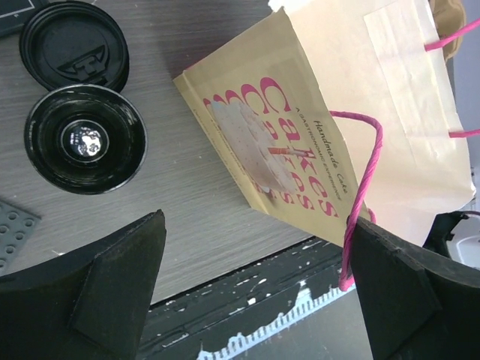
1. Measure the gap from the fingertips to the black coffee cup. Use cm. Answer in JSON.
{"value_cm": 26.8}
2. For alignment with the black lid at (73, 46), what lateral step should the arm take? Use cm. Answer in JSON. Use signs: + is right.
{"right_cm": -18.1}
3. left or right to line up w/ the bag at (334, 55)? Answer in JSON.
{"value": "right"}
